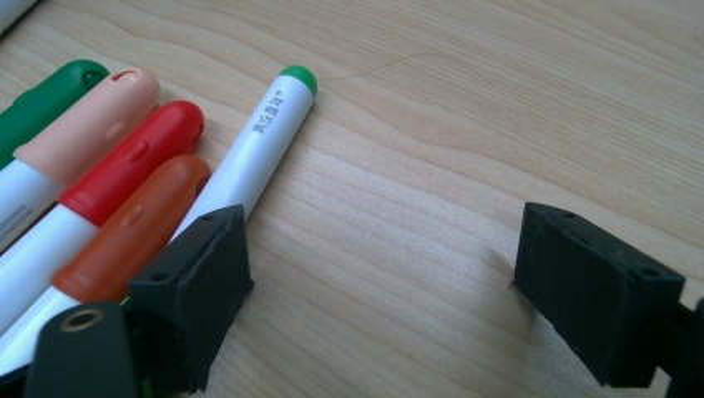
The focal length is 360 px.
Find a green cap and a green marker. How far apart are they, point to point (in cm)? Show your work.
Green cap: at (294, 70), depth: about 12.4 cm
Green marker: at (45, 101), depth: about 11.5 cm
Offset in the image plane: about 8.0 cm
Depth offset = 12.4 - 11.5 = 0.9 cm
Total distance = sqrt(offset in the image plane^2 + depth offset^2) = sqrt(8.0^2 + 0.9^2) = 8.1 cm
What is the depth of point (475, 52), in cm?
15.0
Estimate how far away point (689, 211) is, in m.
0.11
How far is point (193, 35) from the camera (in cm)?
15.5
